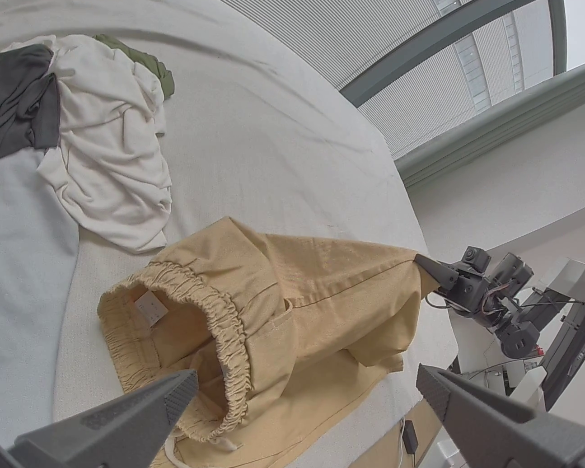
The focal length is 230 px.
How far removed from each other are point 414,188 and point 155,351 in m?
2.247

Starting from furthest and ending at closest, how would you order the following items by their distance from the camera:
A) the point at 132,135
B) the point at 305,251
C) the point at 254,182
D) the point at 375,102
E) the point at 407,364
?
the point at 375,102 → the point at 407,364 → the point at 254,182 → the point at 305,251 → the point at 132,135

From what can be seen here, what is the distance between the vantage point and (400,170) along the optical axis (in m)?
1.779

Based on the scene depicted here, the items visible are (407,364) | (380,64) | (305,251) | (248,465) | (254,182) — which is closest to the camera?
(248,465)

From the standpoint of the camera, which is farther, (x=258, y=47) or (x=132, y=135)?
(x=258, y=47)

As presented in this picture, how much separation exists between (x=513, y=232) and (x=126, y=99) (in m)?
2.241

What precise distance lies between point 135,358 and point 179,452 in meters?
0.096

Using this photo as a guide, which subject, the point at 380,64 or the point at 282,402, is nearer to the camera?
the point at 282,402

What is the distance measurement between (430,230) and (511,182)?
0.817m

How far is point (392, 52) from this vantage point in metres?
1.132

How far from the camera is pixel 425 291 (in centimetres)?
28.5

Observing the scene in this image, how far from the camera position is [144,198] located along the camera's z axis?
227 millimetres

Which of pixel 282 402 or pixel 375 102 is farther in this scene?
pixel 375 102

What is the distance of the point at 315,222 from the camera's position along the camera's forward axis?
0.463m

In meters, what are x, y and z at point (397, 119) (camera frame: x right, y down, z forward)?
(0.724, -0.813, 1.480)

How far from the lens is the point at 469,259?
294 mm

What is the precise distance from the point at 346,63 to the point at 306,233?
1296 mm

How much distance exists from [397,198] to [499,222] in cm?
123.9

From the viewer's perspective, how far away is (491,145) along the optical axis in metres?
1.498

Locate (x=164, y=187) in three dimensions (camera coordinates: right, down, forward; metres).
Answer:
(-0.150, -0.056, 0.254)

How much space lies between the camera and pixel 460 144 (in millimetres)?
1532

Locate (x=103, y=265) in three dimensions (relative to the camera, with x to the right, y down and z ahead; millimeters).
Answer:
(-184, 27, 191)

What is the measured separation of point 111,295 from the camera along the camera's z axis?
0.162 meters
